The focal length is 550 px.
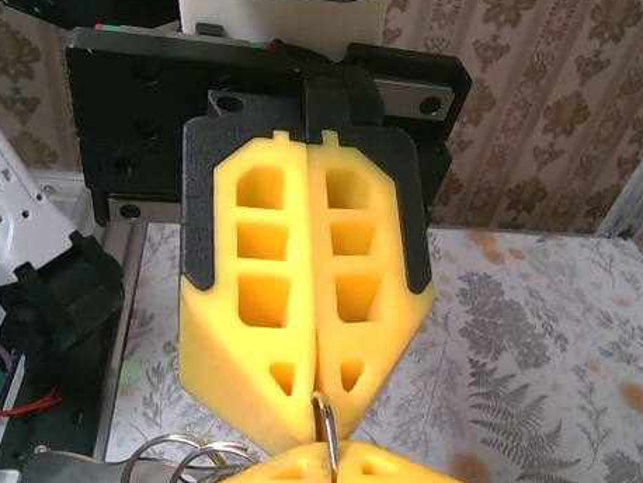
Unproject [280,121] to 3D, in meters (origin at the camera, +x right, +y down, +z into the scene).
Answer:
(-0.009, -0.027, 0.123)

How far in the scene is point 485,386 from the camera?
0.572 m

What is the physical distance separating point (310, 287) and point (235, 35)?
0.260 ft

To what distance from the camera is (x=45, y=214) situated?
404 millimetres

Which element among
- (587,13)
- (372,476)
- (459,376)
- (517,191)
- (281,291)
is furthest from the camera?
(517,191)

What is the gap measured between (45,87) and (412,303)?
67.6 cm

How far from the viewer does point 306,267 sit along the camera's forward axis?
0.350 feet

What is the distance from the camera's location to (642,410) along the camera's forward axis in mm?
581

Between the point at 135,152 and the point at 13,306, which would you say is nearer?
the point at 135,152

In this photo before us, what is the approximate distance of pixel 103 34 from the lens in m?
0.124

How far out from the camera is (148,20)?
0.219 m

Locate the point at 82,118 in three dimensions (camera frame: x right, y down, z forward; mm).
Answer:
(-57, -29, 130)

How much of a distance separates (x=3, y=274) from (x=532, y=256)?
63.8 centimetres

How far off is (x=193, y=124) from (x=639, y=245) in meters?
0.895

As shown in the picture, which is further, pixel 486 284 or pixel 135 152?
pixel 486 284

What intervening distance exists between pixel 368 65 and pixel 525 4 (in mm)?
600

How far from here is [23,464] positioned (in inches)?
16.89

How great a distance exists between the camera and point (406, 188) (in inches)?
4.76

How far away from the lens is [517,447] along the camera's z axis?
52.2 cm

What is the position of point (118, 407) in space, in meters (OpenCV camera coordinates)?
(-0.183, 0.150, 0.489)

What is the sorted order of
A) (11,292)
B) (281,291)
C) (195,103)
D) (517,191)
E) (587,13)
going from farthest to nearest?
(517,191) → (587,13) → (11,292) → (195,103) → (281,291)

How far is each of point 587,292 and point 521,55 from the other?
31.9 cm

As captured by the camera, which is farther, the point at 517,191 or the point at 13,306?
the point at 517,191
